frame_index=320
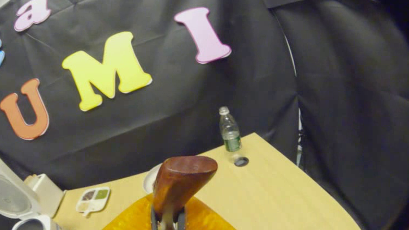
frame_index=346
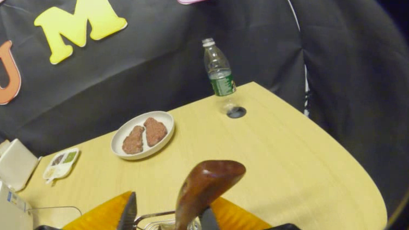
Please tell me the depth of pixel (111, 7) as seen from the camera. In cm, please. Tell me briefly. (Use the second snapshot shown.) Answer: About 47.0cm from the camera.
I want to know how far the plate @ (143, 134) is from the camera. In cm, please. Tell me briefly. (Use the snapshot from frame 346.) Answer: I'd estimate 49.3cm.
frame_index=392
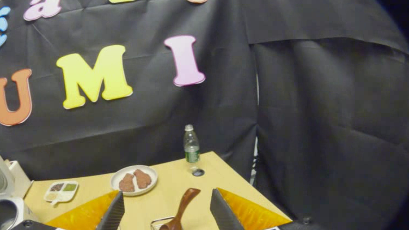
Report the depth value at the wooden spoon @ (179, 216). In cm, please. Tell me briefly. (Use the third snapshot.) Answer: Roughly 32.9cm from the viewpoint.
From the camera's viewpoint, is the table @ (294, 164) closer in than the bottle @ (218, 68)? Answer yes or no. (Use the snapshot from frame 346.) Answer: Yes.
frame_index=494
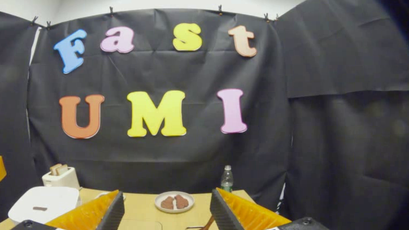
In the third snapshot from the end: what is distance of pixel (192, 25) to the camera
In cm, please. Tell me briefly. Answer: 57.4cm, roughly.
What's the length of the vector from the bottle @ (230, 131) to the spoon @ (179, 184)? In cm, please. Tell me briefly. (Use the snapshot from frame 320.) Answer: Straight line: 49.6cm.
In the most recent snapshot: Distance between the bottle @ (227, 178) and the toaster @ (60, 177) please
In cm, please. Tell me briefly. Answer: Close to 83.8cm.
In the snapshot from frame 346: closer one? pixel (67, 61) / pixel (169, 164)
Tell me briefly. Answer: Pixel (169, 164) is closer to the camera.
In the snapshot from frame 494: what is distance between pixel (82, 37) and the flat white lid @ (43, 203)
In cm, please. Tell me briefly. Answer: Estimated: 118.3cm.
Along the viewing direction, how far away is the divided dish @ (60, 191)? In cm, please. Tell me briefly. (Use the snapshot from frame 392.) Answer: About 48.3cm.
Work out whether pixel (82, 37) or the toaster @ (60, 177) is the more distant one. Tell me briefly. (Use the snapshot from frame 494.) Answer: It would be pixel (82, 37).
